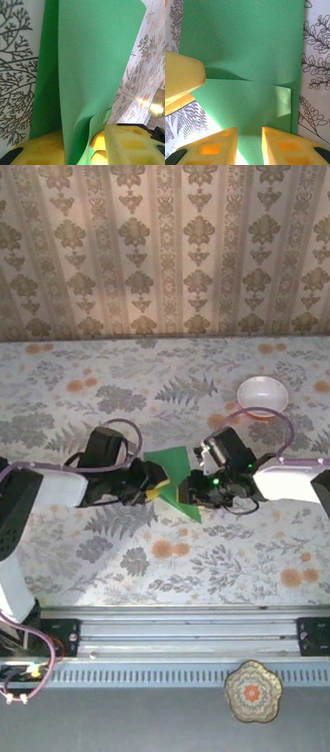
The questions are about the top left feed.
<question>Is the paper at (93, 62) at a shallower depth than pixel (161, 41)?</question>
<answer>Yes</answer>
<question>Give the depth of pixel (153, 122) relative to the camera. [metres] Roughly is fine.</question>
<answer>About 0.65 metres</answer>
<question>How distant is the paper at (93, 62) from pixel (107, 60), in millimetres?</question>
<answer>About 17 millimetres</answer>
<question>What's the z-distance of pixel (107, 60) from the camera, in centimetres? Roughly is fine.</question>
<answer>About 10 centimetres</answer>
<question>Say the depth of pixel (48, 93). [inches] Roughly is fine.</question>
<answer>About 3 inches</answer>
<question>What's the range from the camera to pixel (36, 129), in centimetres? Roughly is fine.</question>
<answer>About 7 centimetres</answer>
